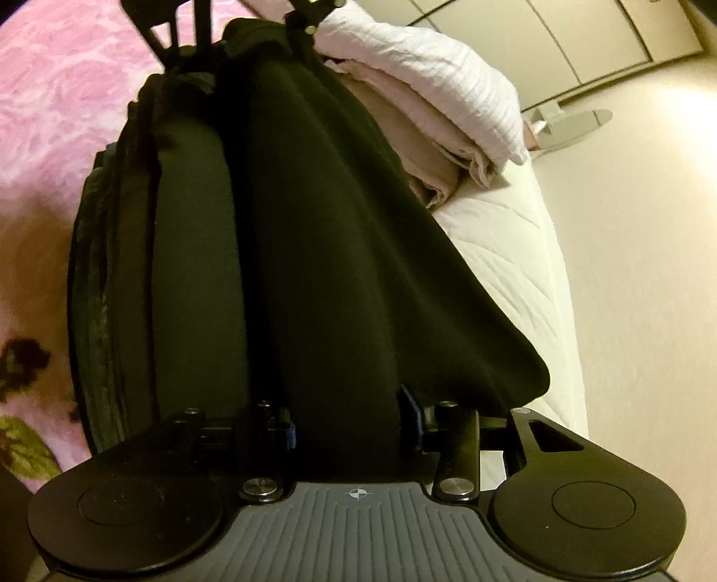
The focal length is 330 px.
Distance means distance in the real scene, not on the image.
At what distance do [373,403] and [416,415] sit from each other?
0.013 meters

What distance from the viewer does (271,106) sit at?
11.1 centimetres

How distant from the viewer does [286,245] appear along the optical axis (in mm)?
104

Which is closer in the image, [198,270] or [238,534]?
[238,534]

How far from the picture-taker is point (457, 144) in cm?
57.4

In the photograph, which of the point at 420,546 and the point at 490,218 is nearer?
the point at 420,546

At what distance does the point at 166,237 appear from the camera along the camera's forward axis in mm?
113

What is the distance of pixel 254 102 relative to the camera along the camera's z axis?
11.1 centimetres

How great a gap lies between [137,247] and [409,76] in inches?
22.39

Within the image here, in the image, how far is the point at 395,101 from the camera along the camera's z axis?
545 mm

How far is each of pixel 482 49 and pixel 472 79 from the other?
1.360 metres

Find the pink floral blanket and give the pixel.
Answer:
(53, 80)

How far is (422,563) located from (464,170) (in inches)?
30.64

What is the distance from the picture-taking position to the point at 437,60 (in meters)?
0.469

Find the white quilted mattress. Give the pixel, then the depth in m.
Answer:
(506, 241), 0.506 m

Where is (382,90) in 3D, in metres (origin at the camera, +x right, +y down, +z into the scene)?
(0.053, -0.424, 0.534)

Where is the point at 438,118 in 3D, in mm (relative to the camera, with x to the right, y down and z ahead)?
(161, -370, 545)

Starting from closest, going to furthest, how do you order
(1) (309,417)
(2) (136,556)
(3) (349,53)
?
(2) (136,556) → (1) (309,417) → (3) (349,53)

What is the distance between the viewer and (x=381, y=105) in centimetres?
56.7
